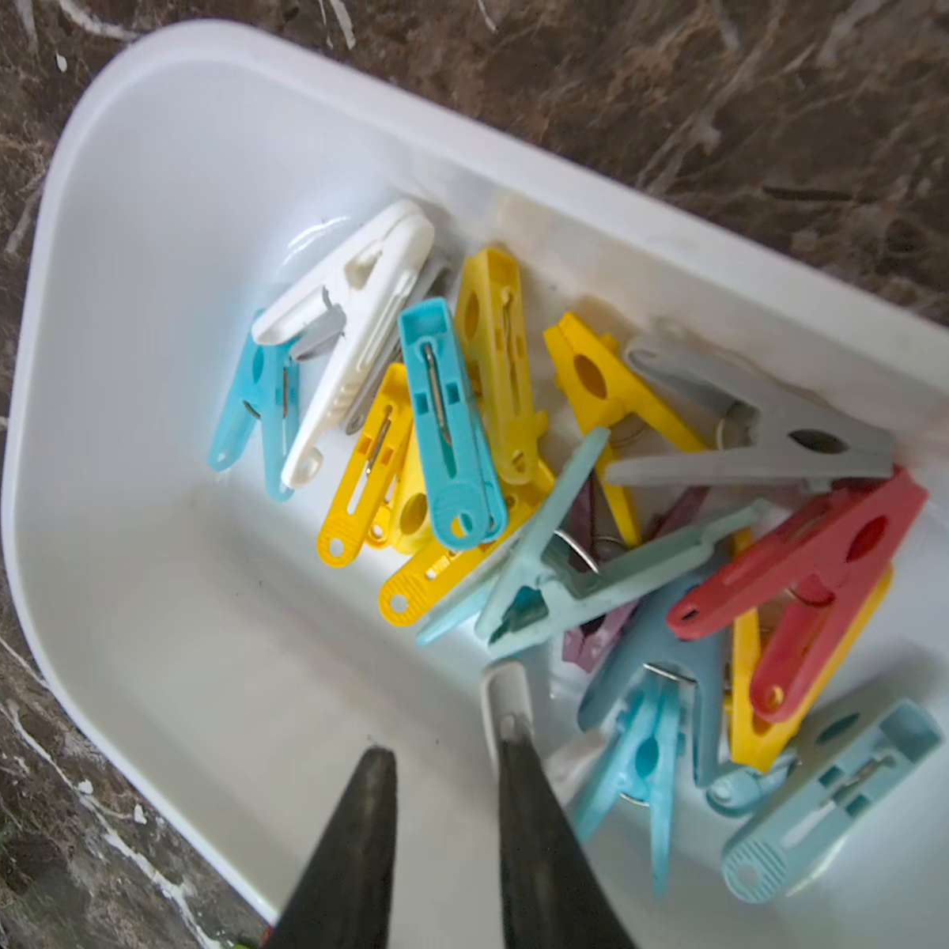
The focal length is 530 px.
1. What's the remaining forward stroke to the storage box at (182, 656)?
about 6.3 centimetres
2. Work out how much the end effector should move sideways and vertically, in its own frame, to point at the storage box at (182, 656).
8.5 centimetres to the left and 3.7 centimetres down
